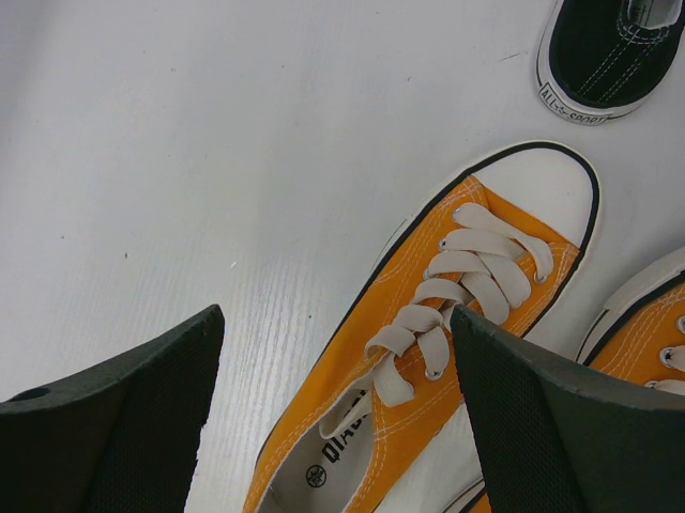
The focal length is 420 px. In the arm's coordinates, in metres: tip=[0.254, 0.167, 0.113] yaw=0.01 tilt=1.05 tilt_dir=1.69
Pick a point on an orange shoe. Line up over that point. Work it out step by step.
Orange shoe: at (443, 261)
Spot straight below the gripper: (360, 320)
Offset right in the picture ≈ 0.041 m
Offset up in the picture ≈ 0.027 m
Picture right, in the arm's axes = (cos(yaw), sin(yaw)) = (cos(0.01), sin(0.01)) = (1.000, 0.010)
Picture up, in the arm's axes = (-sin(yaw), cos(yaw)) = (-0.010, 1.000)
Move = offset right · picture right + offset up · picture up = 0.041 · (1.000, 0.010) + 0.027 · (-0.010, 1.000) = (0.041, 0.027) m
Goal = tip + move = (0.254, 0.167) + (0.041, 0.027) = (0.295, 0.194) m
Length of the move = √(0.041² + 0.027²) = 0.049 m
Lined up before moving (within 0.02 m)? 0.049 ≥ 0.02, so no
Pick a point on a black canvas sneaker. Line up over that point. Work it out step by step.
Black canvas sneaker: at (607, 50)
Spot straight below the gripper: (360, 320)
Offset right in the picture ≈ 0.116 m
Offset up in the picture ≈ 0.116 m
Picture right, in the arm's axes = (cos(yaw), sin(yaw)) = (cos(0.01), sin(0.01)) = (1.000, 0.010)
Picture up, in the arm's axes = (-sin(yaw), cos(yaw)) = (-0.010, 1.000)
Move = offset right · picture right + offset up · picture up = 0.116 · (1.000, 0.010) + 0.116 · (-0.010, 1.000) = (0.115, 0.117) m
Goal = tip + move = (0.254, 0.167) + (0.115, 0.117) = (0.369, 0.284) m
Length of the move = √(0.115² + 0.117²) = 0.164 m
Lined up before moving (within 0.02 m)? 0.164 ≥ 0.02, so no
